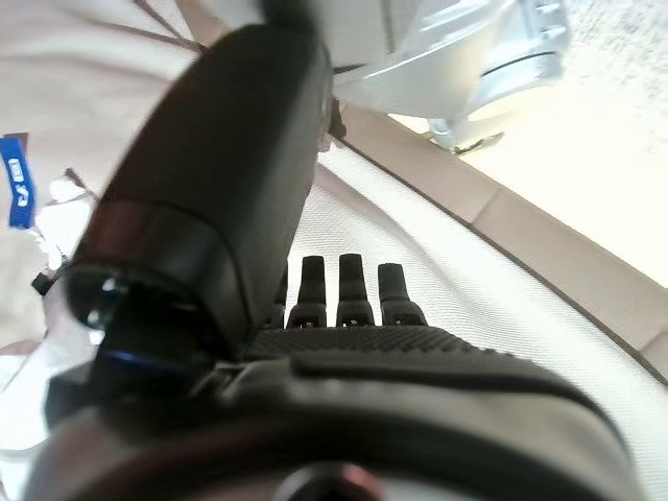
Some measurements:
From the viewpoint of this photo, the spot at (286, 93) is 7.1 cm away.
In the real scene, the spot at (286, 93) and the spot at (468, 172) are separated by 38.4 cm, point to point.
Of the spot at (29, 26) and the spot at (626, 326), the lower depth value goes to the spot at (626, 326).
